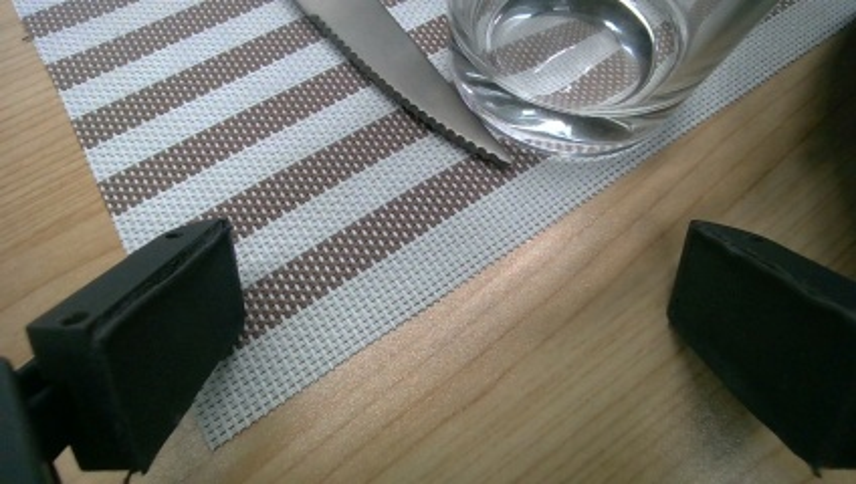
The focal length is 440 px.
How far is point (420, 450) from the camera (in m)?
0.08
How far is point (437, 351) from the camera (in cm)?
9.2
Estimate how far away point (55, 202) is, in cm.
10.5
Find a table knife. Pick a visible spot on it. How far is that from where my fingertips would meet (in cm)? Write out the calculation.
Where the fingertips would meet: at (467, 267), depth ≈ 11.2 cm
Table knife: at (402, 69), depth ≈ 11.9 cm
Ahead = object depth - fingertip depth = 11.9 - 11.2 = 0.7 cm
Right of the fingertips ≈ -1.7 cm
Down from the fingertips ≈ -5.3 cm
Straight-line distance = sqrt(ahead^2 + right^2 + down^2) = sqrt(0.7^2 + (-1.7)^2 + (-5.3)^2) = 5.6 cm
